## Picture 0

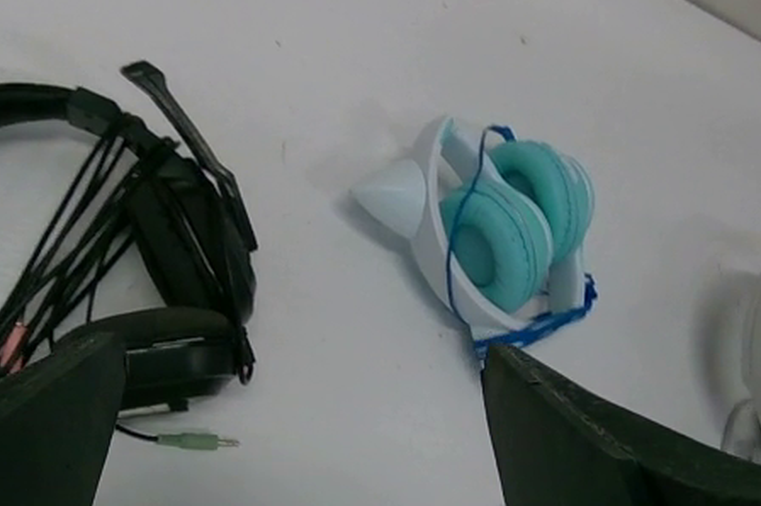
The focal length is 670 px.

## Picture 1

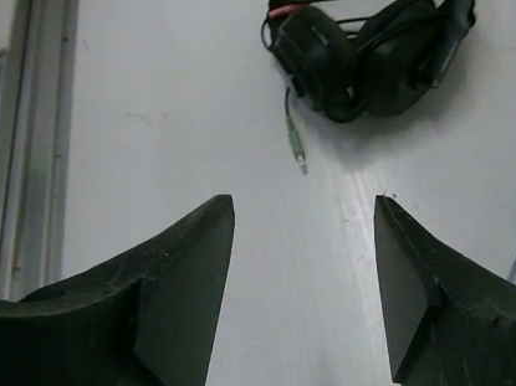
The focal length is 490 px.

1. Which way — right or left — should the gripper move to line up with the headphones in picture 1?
Right
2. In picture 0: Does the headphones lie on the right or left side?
Left
